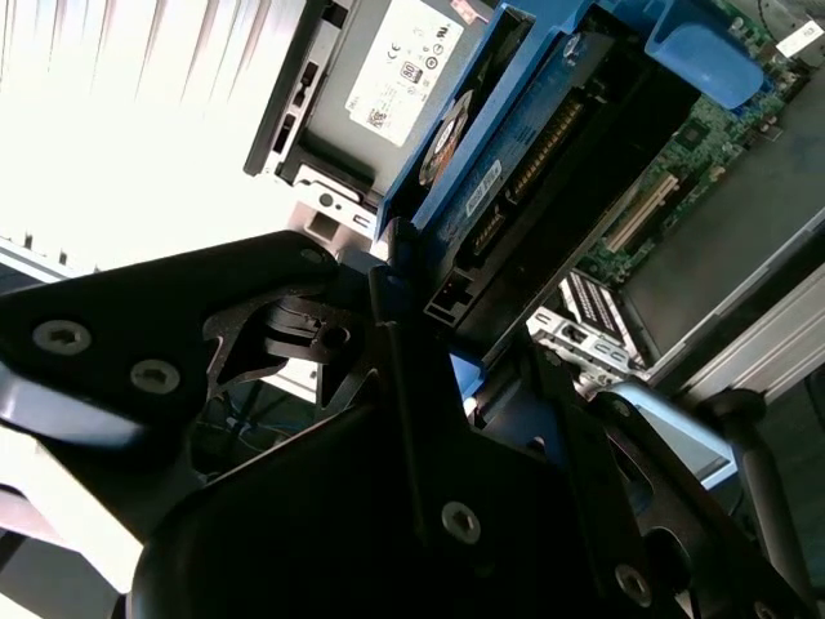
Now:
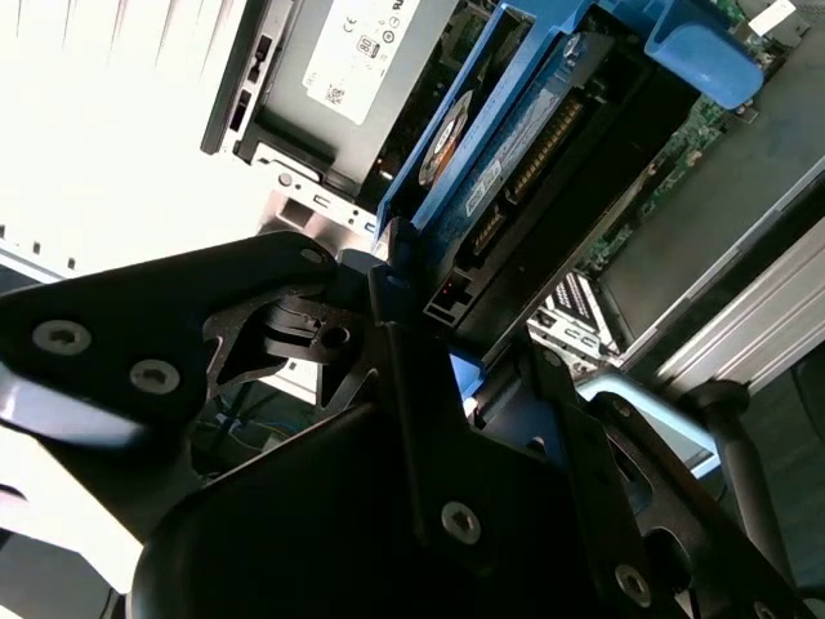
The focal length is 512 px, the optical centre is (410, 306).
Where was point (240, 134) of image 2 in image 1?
[283, 156]
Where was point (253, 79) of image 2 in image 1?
[298, 103]
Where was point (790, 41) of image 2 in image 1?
[816, 62]
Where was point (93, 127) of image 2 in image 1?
[123, 141]
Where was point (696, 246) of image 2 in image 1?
[723, 263]
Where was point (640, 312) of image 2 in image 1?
[663, 325]
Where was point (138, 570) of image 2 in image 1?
on the gripper
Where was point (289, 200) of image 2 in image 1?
[318, 214]
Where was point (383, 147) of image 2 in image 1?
hidden
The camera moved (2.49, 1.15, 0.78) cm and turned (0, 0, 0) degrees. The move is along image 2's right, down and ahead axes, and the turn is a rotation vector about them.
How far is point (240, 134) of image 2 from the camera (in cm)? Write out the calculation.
In image 1: (283, 156)
Lens distortion: small
Corrected for the turn = (283, 156) rotated by (0, 0, 0) degrees = (283, 156)
Parallax in x = 283 - 240 = 43 px
Pixels from centre = 283 - 410 = -127 px
Depth = (focal length * move right - pixels from centre * move ahead) / parallax = (512 * 2.49 - (-127) * 0.78) / 43 = (1274.88 - (-99.06)) / 43 = 1373.94 / 43 = 32.0 cm
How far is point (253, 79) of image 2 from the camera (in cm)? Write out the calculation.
In image 1: (298, 103)
Lens distortion: small
Corrected for the turn = (298, 103) rotated by (0, 0, 0) degrees = (298, 103)
Parallax in x = 298 - 253 = 45 px
Pixels from centre = 298 - 410 = -112 px
Depth = (focal length * move right - pixels from centre * move ahead) / parallax = (512 * 2.49 - (-112) * 0.78) / 45 = (1274.88 - (-87.36)) / 45 = 1362.24 / 45 = 30.3 cm
